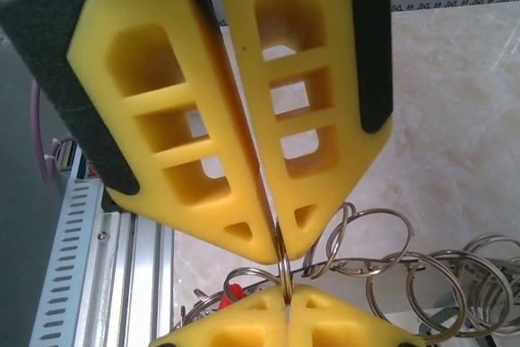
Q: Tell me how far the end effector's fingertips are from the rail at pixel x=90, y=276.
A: Approximately 343 millimeters.
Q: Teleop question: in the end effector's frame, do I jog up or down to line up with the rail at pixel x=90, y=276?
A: Down.
